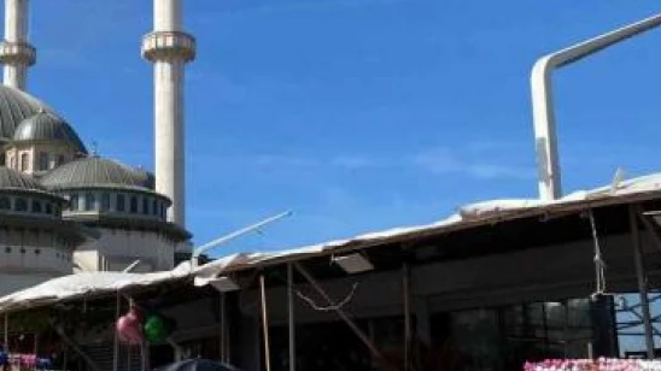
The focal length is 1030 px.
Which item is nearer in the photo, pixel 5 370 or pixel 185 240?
pixel 5 370

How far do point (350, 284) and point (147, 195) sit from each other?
134 ft

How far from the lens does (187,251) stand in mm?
55827

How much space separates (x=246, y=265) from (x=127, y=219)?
136ft

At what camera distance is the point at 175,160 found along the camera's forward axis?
156 ft

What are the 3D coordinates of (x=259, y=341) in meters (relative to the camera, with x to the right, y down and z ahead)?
(-0.78, 1.71, 11.23)

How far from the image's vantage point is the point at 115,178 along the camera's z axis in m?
50.4

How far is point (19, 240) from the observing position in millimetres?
41313

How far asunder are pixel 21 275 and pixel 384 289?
1315 inches

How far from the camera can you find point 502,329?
31.4ft

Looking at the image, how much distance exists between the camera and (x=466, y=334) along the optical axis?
32.3ft

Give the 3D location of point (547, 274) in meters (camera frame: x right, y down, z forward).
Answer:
(1.82, 0.75, 8.87)

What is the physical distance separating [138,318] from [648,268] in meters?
5.40

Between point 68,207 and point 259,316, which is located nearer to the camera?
point 259,316

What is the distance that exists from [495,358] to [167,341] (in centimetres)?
384

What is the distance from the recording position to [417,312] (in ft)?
32.8

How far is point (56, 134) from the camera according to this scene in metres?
54.2

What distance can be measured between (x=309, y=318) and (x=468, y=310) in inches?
81.2

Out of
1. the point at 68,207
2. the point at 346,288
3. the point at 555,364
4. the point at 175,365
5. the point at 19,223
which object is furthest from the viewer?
the point at 68,207

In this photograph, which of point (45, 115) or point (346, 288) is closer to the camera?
point (346, 288)

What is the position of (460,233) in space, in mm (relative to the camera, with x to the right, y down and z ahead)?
(1069, 396, 8639)

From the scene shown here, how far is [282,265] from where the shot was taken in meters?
9.09

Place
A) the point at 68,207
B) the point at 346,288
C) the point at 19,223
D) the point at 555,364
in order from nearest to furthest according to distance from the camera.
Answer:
the point at 555,364, the point at 346,288, the point at 19,223, the point at 68,207
